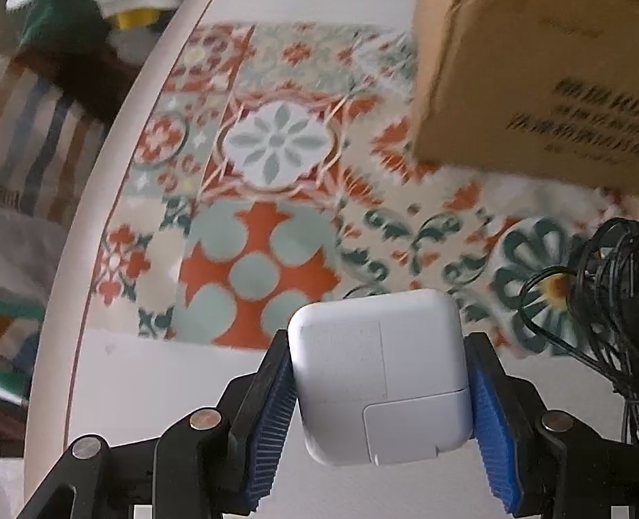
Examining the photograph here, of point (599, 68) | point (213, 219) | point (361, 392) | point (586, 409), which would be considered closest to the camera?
point (361, 392)

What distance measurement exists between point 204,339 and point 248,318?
2.7 centimetres

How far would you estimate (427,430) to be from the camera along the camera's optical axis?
0.314 feet

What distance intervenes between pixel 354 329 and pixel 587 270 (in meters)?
0.097

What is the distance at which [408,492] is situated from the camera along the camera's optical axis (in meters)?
0.186

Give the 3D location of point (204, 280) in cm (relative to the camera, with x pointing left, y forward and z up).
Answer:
(6.7, 23.8, -1.3)

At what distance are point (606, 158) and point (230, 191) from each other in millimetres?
250

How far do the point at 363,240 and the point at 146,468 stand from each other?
0.191 meters

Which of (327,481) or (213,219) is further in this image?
(213,219)

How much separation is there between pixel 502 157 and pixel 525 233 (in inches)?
2.05

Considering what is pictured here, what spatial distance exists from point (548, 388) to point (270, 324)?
0.160 meters

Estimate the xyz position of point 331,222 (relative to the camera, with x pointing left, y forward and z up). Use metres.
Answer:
(-0.007, 0.252, 0.022)

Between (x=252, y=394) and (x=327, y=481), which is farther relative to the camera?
(x=327, y=481)

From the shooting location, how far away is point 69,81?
0.320m

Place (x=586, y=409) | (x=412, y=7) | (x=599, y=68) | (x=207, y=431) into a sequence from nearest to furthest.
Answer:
1. (x=207, y=431)
2. (x=599, y=68)
3. (x=586, y=409)
4. (x=412, y=7)

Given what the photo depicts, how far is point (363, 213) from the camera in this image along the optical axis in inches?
10.00

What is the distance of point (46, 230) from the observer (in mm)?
296

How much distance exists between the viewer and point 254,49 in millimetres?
328

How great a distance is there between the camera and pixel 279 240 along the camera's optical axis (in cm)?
24.7

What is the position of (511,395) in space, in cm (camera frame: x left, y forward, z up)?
(-4.2, 8.3, -3.1)

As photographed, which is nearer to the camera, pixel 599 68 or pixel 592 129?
pixel 599 68

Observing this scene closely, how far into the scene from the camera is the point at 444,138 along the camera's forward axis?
9.45 inches

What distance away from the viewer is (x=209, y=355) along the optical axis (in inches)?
8.63
